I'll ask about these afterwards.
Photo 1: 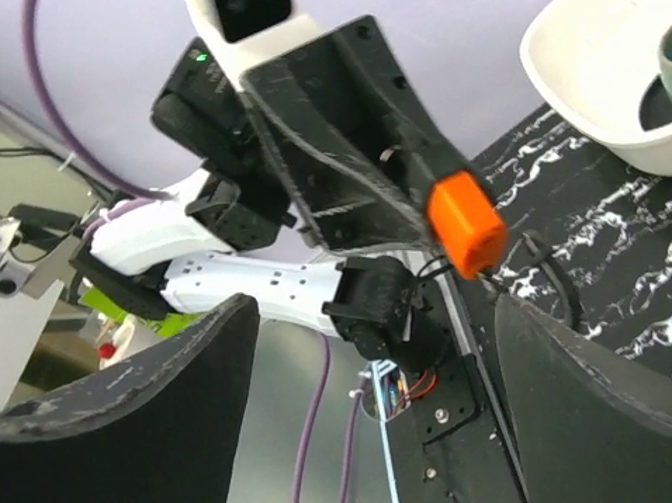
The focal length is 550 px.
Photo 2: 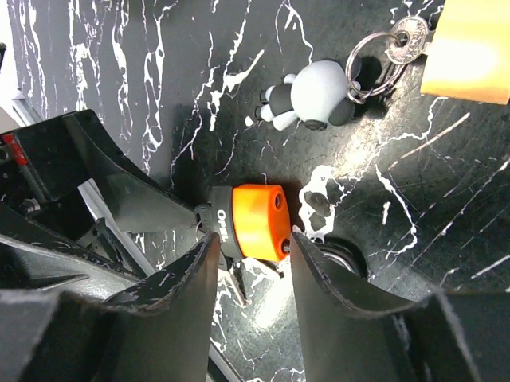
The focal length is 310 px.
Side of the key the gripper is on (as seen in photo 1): left
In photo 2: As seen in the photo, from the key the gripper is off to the left.
